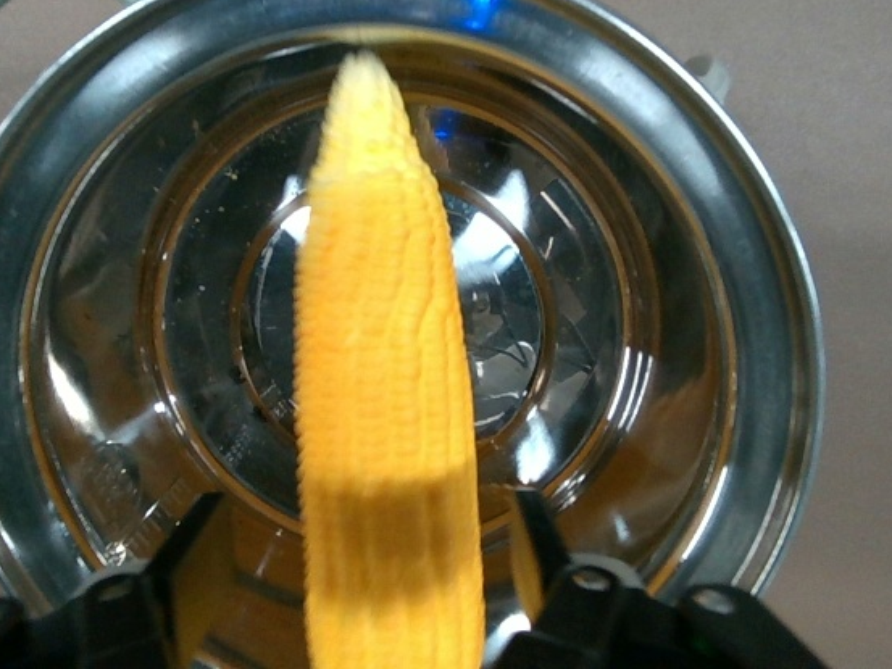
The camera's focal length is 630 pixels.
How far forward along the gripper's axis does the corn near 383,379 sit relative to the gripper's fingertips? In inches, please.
approx. 0.4 inches
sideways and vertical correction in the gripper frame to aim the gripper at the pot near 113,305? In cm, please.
9.0 centimetres to the left, 4.7 centimetres up
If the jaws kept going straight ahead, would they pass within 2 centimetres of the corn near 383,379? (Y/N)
N
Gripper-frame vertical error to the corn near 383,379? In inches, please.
1.3 inches up
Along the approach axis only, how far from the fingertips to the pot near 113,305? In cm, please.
approx. 5.2 centimetres
